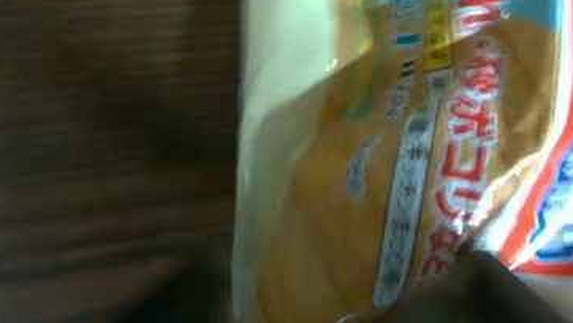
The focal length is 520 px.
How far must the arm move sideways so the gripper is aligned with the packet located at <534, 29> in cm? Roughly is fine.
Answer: 4 centimetres right
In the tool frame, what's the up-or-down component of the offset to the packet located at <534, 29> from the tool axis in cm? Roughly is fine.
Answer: 4 centimetres up
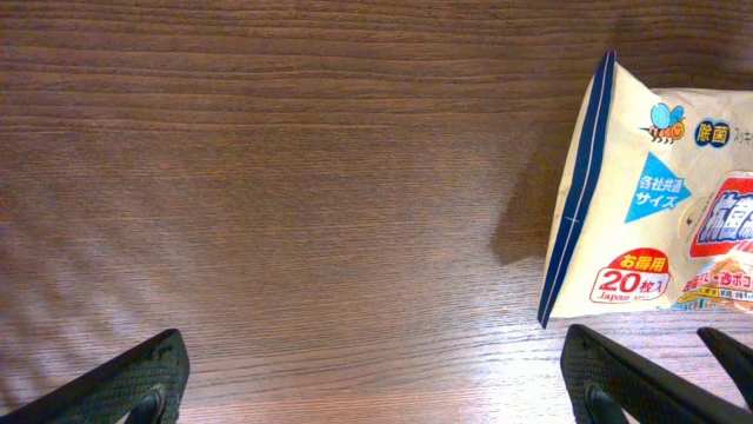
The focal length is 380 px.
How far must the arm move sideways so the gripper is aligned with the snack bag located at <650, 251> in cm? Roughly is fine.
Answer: 13 centimetres right
